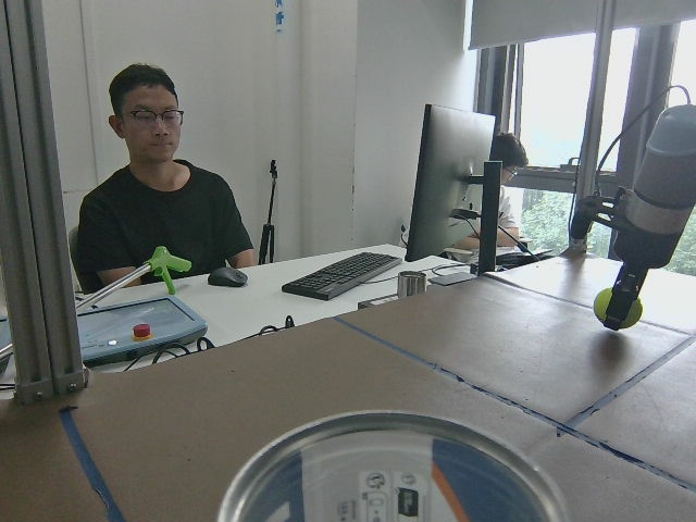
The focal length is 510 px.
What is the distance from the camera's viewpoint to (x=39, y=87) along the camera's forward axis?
48.6 cm

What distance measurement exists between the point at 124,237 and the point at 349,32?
141.9 cm

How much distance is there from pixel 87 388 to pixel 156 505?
0.234 m

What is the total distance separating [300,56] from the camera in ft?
8.034

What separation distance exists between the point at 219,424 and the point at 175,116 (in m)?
1.088

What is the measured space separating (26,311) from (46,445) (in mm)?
139

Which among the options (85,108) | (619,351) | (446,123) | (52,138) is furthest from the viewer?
(85,108)

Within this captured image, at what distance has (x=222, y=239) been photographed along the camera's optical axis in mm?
1550

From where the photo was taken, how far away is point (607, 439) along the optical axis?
505mm

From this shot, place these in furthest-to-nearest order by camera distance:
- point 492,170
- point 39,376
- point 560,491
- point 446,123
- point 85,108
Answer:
point 85,108, point 492,170, point 446,123, point 39,376, point 560,491

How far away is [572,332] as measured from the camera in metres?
0.789

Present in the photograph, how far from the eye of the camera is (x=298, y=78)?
2487mm

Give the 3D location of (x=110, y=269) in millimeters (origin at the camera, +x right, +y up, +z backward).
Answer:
(-641, -14, -1362)

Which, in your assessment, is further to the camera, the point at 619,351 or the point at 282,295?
the point at 282,295

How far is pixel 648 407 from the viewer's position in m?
0.568

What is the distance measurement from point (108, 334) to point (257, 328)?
0.273 meters

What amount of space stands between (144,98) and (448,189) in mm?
823

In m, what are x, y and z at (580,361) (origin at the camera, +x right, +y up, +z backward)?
(0.313, -0.132, -0.683)

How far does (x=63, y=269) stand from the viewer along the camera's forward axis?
1.759 ft

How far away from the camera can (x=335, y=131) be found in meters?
2.388

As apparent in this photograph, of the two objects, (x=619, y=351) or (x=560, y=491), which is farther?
(x=619, y=351)

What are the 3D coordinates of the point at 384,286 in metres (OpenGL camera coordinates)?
(0.094, -0.059, -1.324)

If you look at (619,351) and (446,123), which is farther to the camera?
(446,123)
